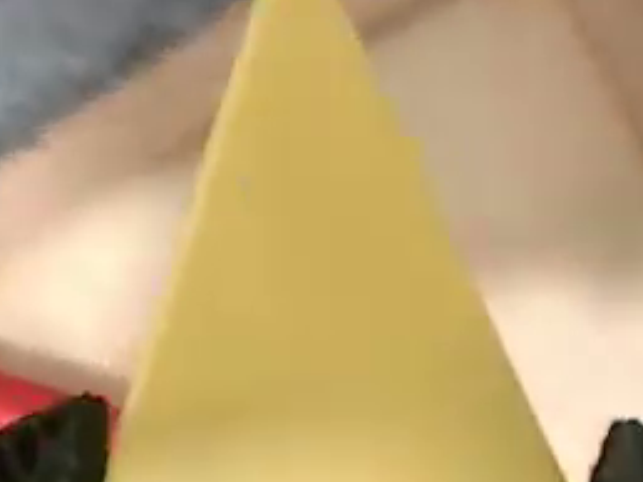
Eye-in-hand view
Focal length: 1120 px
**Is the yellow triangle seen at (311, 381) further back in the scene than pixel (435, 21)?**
No

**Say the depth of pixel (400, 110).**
Roughly 13.8 cm.

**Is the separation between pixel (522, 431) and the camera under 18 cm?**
Yes

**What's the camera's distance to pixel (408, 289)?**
10.3 cm, roughly.

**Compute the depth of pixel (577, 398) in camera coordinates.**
Looks like 14.9 cm.

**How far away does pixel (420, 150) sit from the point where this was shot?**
I'd estimate 14.1 cm.

